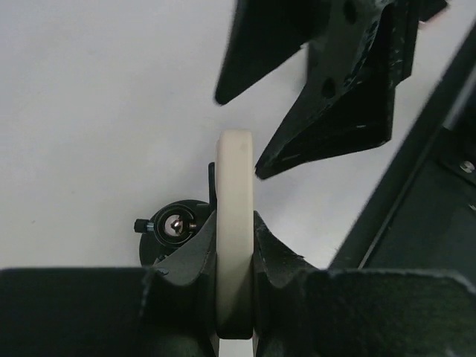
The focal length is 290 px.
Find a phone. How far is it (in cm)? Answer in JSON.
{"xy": [236, 187], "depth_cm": 10.3}
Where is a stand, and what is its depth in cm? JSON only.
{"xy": [172, 225], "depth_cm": 18.0}
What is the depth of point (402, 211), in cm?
37.6
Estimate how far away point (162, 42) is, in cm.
43.6
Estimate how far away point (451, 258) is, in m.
0.359
